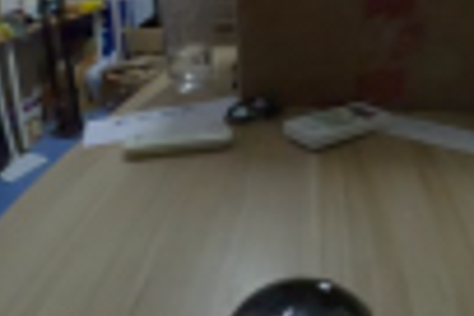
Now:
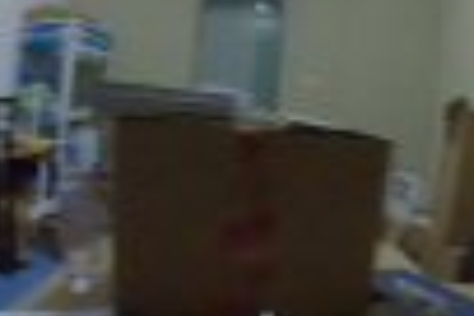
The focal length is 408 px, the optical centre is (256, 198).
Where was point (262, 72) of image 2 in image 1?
out of view
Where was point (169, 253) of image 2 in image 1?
[307, 20]
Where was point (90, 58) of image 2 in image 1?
out of view
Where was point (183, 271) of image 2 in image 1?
[323, 41]
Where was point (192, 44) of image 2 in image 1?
out of view
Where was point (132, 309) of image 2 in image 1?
[263, 90]
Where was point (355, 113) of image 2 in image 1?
out of view
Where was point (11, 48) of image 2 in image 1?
out of view
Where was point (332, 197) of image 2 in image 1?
out of view
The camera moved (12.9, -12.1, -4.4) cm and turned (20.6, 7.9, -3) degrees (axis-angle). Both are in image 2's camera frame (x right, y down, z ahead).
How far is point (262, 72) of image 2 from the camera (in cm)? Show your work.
Same point in image 1: out of view, so can't triangulate
Depth ≈ 383.9 cm
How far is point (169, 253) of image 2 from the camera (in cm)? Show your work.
Same point in image 1: (307, 20)
Lens distortion: too large to triangulate
Depth ≈ 58.7 cm
